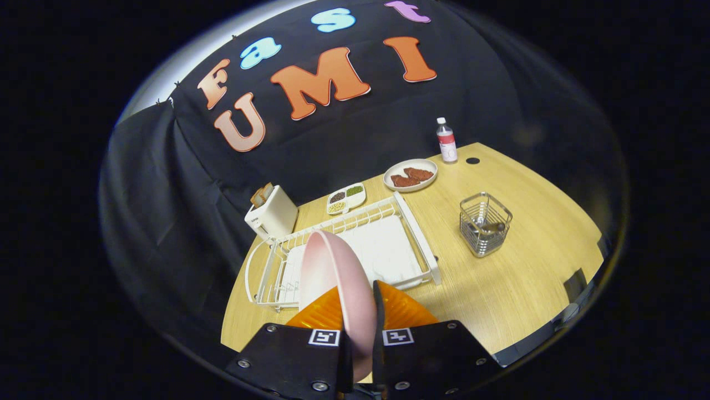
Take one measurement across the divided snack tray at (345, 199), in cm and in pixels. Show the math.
Actual size ≈ 16.2 cm
Edge pixels: (326, 208), (366, 191)
Size in pixels = √((366 - 326)² + (208 - 191)²) = 43 px
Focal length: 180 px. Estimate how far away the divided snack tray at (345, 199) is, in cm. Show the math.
Depth = focal length × actual size / size in pixels = 180 × 16.2 / 43 = 67.8 cm
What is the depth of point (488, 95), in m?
0.51
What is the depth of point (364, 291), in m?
0.10
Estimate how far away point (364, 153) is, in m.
0.74
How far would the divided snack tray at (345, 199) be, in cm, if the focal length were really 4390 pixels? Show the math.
Depth = focal length × actual size / size in pixels = 4390 × 16.2 / 43 = 1653.9 cm
